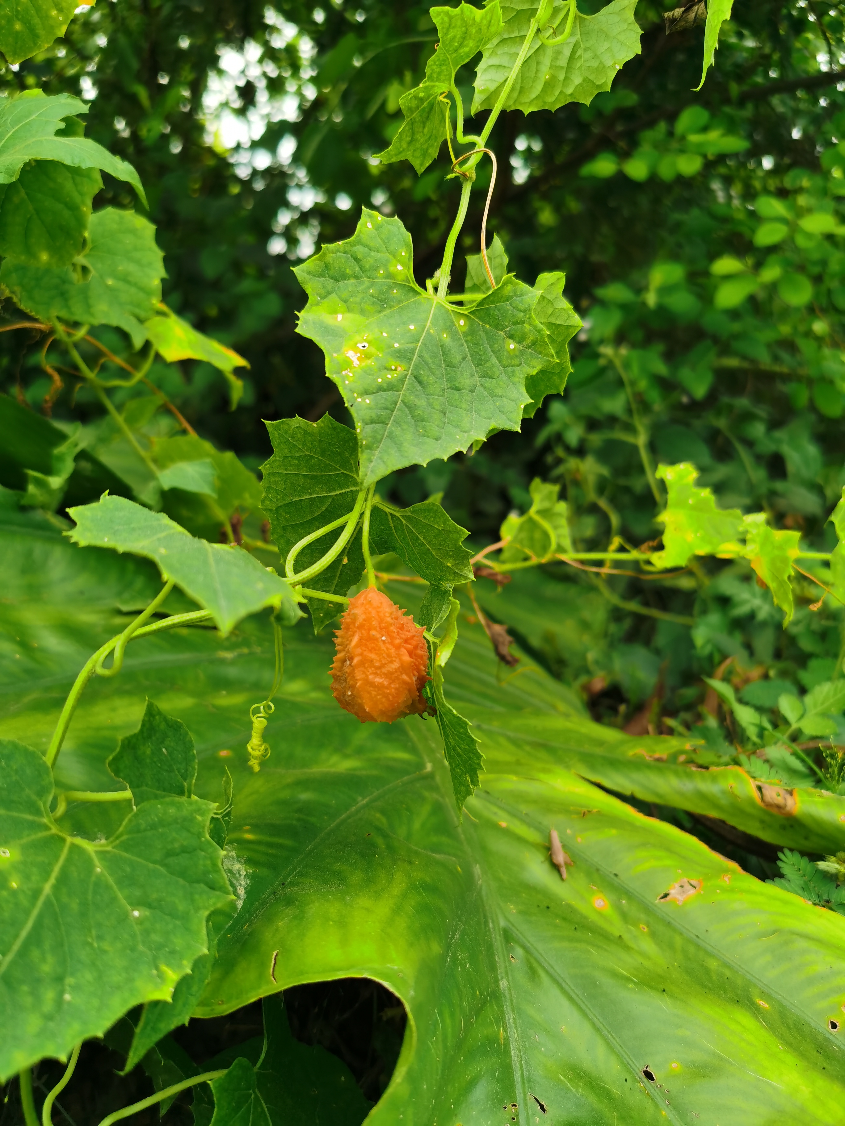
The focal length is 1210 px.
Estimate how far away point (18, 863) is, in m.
0.365
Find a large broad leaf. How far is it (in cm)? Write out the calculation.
Pixel: (417, 350)
Edge pixels: (311, 258), (516, 429)
Size in pixels = sqrt((516 - 311)**2 + (429 - 258)**2) = 267 px
True size ~ 9.5 cm
Distance from the camera = focal length * true size / size in pixels = 1210 * 9.5 / 267 = 43.1 cm
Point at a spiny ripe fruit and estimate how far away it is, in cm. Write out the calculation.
Pixel: (379, 660)
Edge pixels: (370, 587), (387, 722)
Size in pixels = sqrt((387 - 370)**2 + (722 - 587)**2) = 136 px
True size ~ 4.9 cm
Distance from the camera = focal length * true size / size in pixels = 1210 * 4.9 / 136 = 43.6 cm
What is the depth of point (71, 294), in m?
0.620
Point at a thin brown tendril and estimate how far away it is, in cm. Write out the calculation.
Pixel: (486, 205)
Edge pixels: (474, 149), (493, 288)
Size in pixels = sqrt((493 - 474)**2 + (288 - 149)**2) = 140 px
True size ~ 5.5 cm
Distance from the camera = focal length * true size / size in pixels = 1210 * 5.5 / 140 = 47.5 cm
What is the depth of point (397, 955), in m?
0.418
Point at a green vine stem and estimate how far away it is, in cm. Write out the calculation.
Pixel: (98, 659)
Edge pixels: (46, 753), (208, 611)
Size in pixels = sqrt((208 - 46)**2 + (753 - 611)**2) = 215 px
True size ~ 7.2 cm
Distance from the camera = focal length * true size / size in pixels = 1210 * 7.2 / 215 = 40.5 cm
